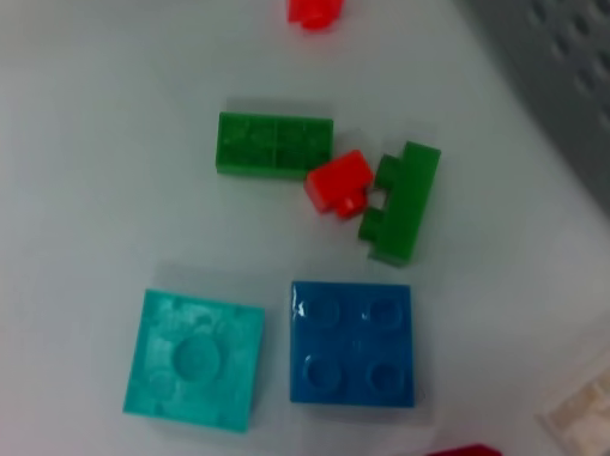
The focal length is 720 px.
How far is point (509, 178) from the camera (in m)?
0.207
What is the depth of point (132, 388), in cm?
18.4
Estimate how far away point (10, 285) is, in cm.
20.3
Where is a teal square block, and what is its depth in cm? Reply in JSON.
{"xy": [194, 359], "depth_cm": 18.5}
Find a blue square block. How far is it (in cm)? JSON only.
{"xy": [350, 359], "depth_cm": 18.5}
